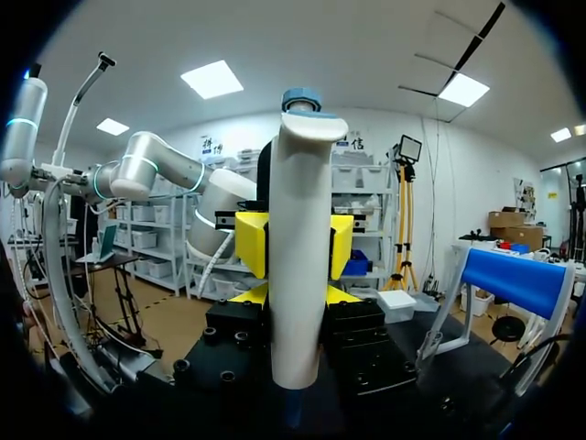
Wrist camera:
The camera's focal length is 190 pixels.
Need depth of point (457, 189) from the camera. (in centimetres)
211.5 centimetres or so.
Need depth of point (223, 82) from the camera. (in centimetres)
172.9 centimetres or so.
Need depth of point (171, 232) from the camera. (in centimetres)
204.5 centimetres or so.
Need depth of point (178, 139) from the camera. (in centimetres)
272.6 centimetres or so.
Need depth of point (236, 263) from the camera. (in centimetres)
204.5 centimetres or so.
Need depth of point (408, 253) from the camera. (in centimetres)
179.8 centimetres or so.
